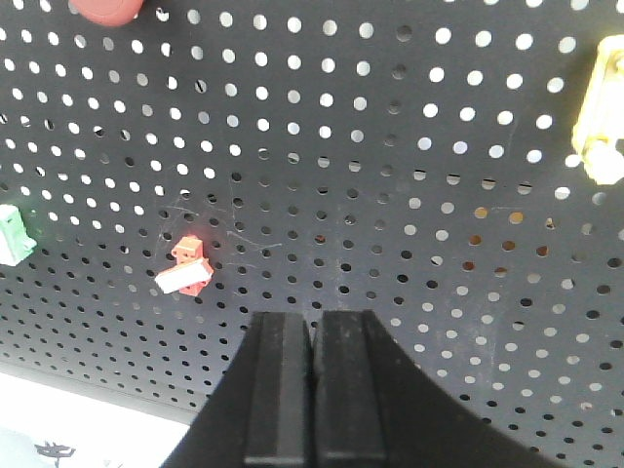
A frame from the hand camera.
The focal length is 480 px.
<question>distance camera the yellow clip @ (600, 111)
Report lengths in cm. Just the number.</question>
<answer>18.6</answer>
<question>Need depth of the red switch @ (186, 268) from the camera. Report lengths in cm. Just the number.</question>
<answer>28.3</answer>
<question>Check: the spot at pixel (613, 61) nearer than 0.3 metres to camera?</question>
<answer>yes</answer>
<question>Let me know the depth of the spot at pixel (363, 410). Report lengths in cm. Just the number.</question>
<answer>7.3</answer>
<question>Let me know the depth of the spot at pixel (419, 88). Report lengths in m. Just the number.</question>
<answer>0.217</answer>
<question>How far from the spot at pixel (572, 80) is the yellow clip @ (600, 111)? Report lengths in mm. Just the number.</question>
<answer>22</answer>
